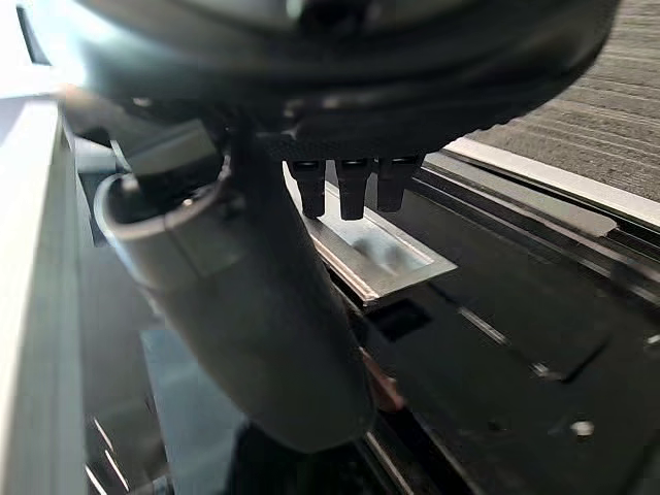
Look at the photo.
What's the spatial distance between the spot at pixel (303,408) and the spot at pixel (395,156)? In cm, please. Round it. Tell me briefly.
Answer: Close to 6 cm.
Find the depth of the spot at pixel (303,408). In cm, please. Round it. Answer in a sentence.
Answer: I'd estimate 7 cm.
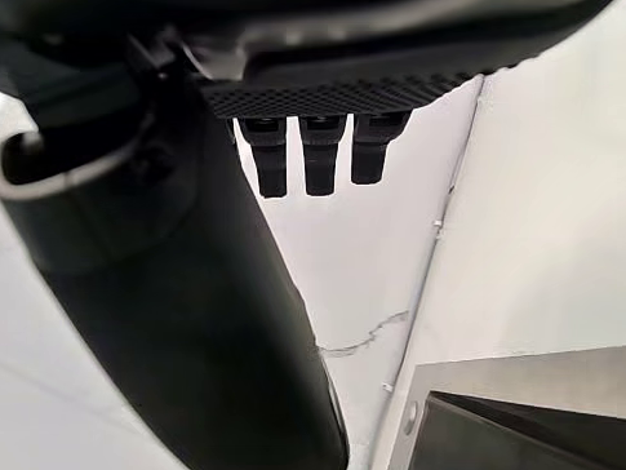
What's the spatial distance between the spot at pixel (400,43) and the spot at pixel (389,411)? In cm, please. Round it. Tell me briefly.
Answer: Close to 48 cm.
Find the depth of the spot at pixel (400,43). In cm, please. Round it. Answer in a sentence.
Answer: I'd estimate 5 cm.
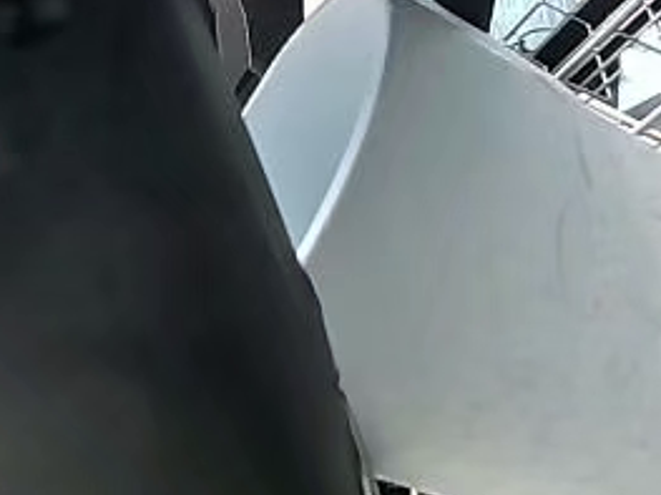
What's the spatial distance between the spot at pixel (368,456) and the spot at pixel (124,483)? In cm, please. Round it. Tell me briefly.
Answer: Close to 4 cm.
Find the depth of the spot at pixel (353,388). In cm, please. Round it. Answer in a sentence.
Answer: I'd estimate 9 cm.
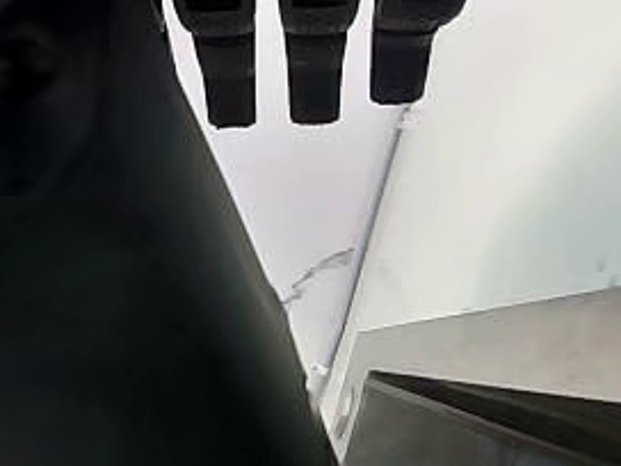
What's the spatial distance between the spot at pixel (307,437) and the spot at pixel (302,197)? In cm, please. Round it. Tell me briefly.
Answer: Close to 49 cm.
Find the depth of the spot at pixel (7,373). In cm, please. Round it. Answer in a sentence.
Answer: I'd estimate 6 cm.
